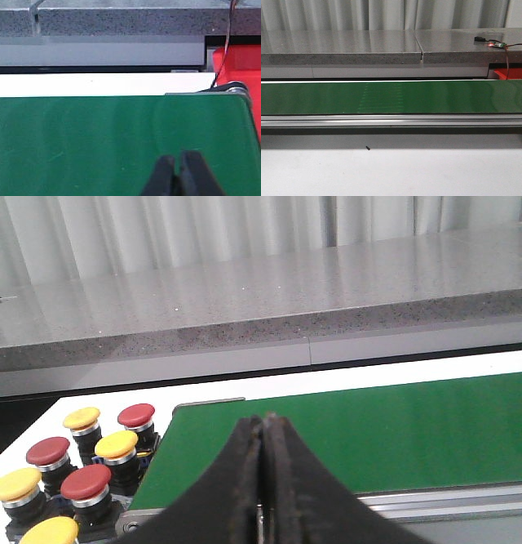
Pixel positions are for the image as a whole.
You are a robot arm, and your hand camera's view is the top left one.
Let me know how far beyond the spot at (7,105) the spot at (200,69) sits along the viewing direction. ~207 millimeters.
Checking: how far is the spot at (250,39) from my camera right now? ~575 millimeters.
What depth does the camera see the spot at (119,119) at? ~369 millimeters.
